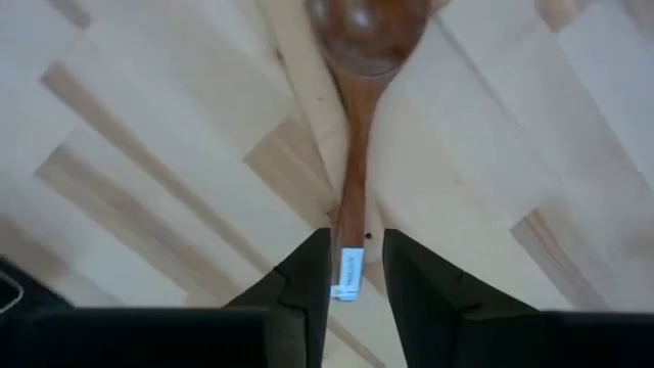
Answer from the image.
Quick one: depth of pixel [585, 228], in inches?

8.7

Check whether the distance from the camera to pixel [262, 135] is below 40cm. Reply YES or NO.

YES

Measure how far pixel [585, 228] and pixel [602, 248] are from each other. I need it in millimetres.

23

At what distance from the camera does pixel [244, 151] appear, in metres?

0.188

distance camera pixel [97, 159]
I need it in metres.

0.182

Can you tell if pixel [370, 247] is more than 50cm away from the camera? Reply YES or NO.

NO

